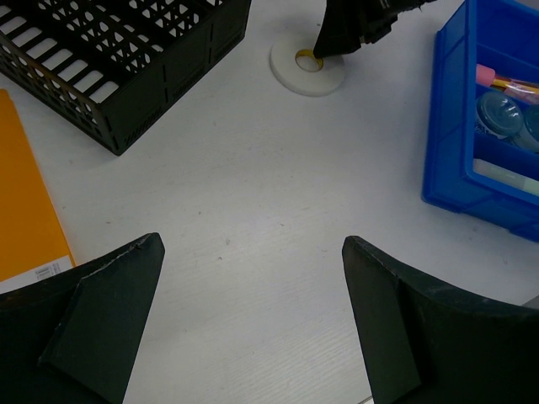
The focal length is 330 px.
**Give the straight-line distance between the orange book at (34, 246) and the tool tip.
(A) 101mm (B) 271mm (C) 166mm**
B

